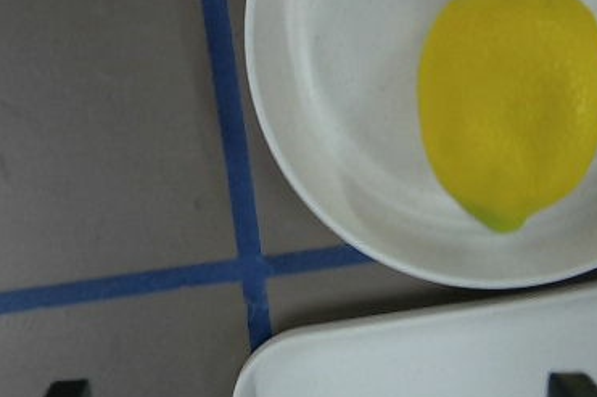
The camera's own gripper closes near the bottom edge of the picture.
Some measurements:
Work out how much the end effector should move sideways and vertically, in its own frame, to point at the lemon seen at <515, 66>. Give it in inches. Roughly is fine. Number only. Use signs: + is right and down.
(3, -3)
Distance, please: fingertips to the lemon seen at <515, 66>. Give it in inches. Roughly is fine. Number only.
5
